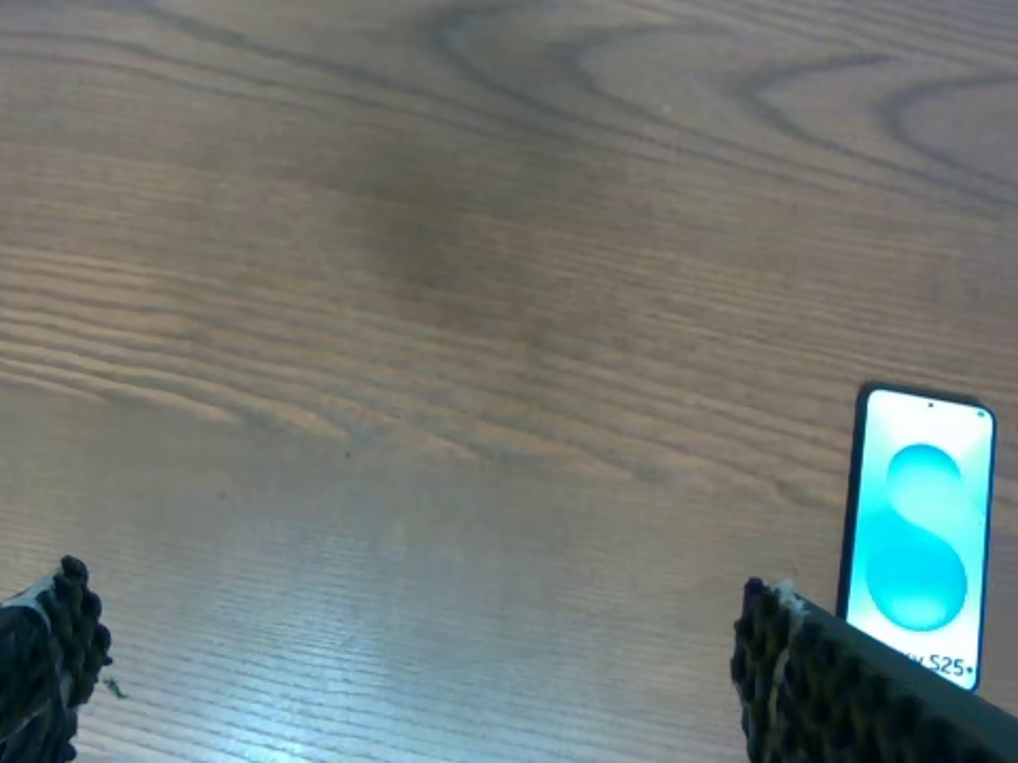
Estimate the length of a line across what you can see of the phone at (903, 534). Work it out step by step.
True size ≈ 7.8 cm
Opposite edges: (844, 531), (986, 540)
Size in the image = √((986 - 844)² + (540 - 531)²) = 142 px
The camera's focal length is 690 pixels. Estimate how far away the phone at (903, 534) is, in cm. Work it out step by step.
Distance from the camera = focal length × true size / size in the image = 690 × 7.8 / 142 = 37.9 cm
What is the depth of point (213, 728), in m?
0.358
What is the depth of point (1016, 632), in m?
0.377
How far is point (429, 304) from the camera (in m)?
0.395
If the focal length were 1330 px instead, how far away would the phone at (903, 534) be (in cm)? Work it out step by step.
Distance from the camera = focal length × true size / size in the image = 1330 × 7.8 / 142 = 73.1 cm
